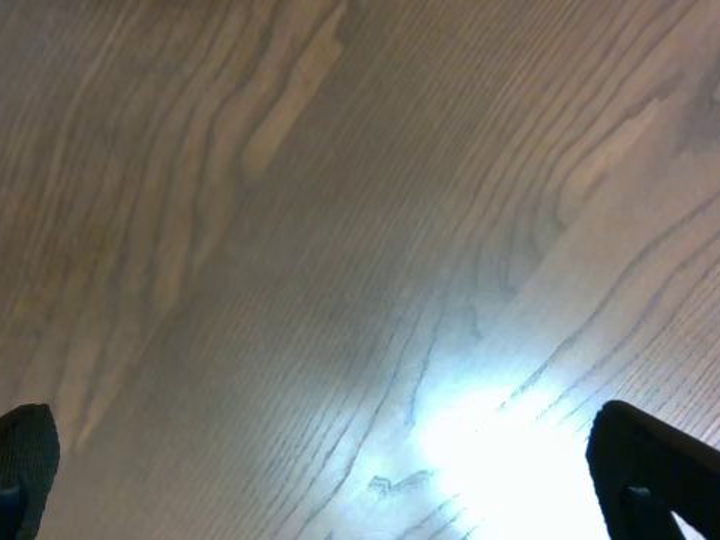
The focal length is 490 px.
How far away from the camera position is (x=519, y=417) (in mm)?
342

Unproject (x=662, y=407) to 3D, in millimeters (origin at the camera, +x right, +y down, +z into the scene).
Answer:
(206, 94, 346)

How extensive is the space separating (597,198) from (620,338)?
9.5 cm

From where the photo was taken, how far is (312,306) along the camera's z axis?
321 millimetres

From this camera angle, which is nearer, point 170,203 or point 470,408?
point 170,203

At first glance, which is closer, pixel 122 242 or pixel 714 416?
pixel 122 242

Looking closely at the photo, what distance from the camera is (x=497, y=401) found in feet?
1.112

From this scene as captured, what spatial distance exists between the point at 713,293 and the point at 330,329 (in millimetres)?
253

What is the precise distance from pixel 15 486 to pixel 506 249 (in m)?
0.291

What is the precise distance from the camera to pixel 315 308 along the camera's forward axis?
1.054 feet

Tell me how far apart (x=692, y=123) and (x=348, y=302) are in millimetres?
242

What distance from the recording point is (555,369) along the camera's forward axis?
0.337m

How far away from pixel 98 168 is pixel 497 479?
34.2cm

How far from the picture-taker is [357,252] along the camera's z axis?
0.316m

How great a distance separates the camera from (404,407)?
33.6 centimetres

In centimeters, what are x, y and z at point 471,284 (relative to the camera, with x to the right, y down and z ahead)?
(7.2, 0.9, 32.4)

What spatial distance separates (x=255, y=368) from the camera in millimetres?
326

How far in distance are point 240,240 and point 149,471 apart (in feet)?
0.588

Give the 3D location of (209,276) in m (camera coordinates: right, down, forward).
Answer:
(-0.099, 0.004, 0.314)

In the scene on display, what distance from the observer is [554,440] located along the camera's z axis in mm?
346
